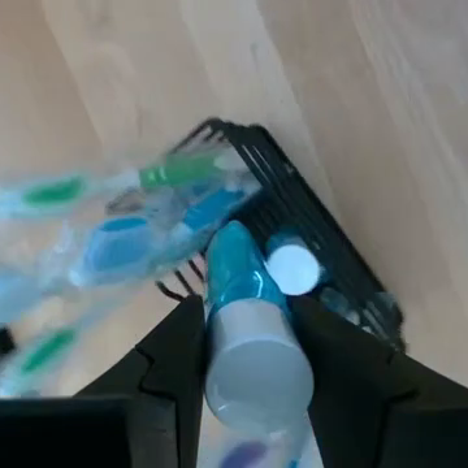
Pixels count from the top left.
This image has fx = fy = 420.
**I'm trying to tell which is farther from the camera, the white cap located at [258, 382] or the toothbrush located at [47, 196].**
toothbrush

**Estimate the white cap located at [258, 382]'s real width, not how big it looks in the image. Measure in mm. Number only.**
20

